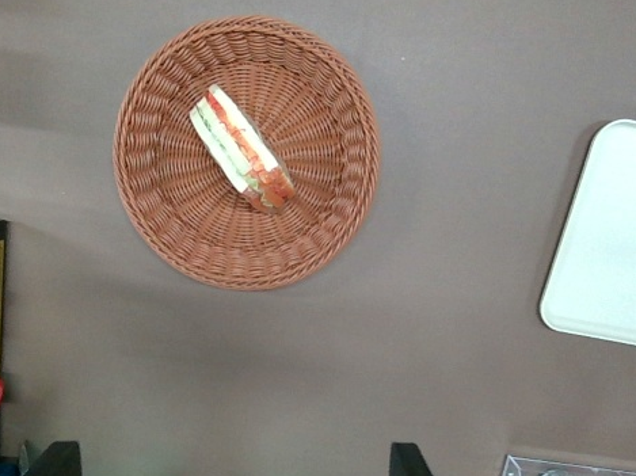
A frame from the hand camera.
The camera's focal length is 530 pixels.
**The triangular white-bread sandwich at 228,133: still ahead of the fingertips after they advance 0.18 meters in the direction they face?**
yes

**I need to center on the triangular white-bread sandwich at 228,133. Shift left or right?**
left

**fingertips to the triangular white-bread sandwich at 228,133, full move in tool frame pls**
left 0.037 meters, up 0.140 meters, forward 0.405 meters

